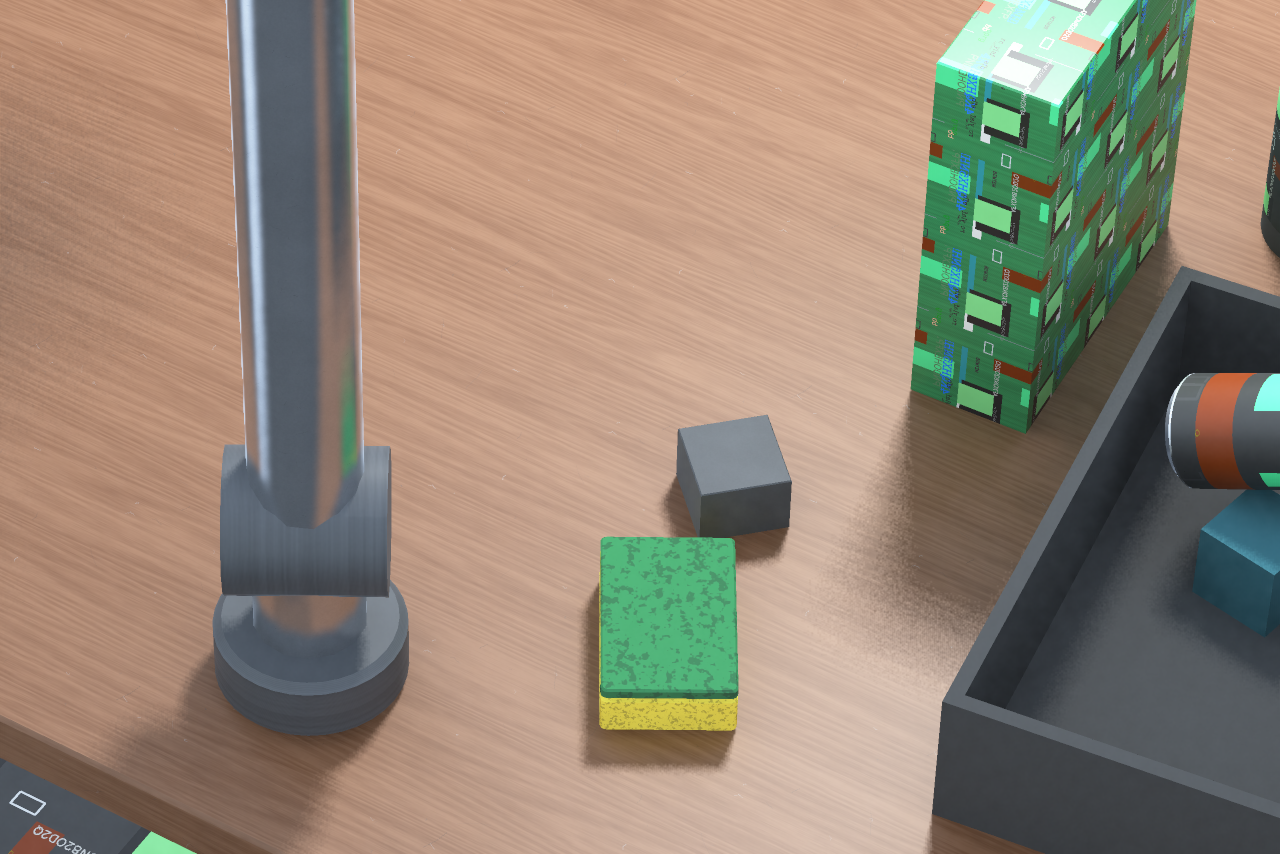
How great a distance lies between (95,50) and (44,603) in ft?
1.24

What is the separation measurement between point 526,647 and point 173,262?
304mm

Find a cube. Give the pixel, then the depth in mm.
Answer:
(1243,560), 2411 mm

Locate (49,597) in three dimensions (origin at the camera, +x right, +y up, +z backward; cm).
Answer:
(-27.0, -7.8, -243.7)

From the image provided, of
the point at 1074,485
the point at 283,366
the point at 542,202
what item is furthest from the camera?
the point at 542,202

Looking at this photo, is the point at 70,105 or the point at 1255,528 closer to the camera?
the point at 1255,528

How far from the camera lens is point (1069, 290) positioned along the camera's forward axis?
250.0 cm

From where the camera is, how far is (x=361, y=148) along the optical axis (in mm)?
2652

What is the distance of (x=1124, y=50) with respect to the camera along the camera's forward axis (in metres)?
2.44

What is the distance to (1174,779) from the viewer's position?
2.28 meters

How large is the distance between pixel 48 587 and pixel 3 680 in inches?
2.33

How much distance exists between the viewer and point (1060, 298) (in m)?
2.49

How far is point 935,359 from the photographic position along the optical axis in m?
2.52

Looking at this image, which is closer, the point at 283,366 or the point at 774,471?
the point at 283,366

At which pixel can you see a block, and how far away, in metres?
[733, 477], 2.455 metres

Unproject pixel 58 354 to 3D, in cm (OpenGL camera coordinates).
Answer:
(-27.7, 3.5, -254.7)

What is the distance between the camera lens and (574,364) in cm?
254.9

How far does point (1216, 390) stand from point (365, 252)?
0.44 m

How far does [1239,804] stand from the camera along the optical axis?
226.7cm
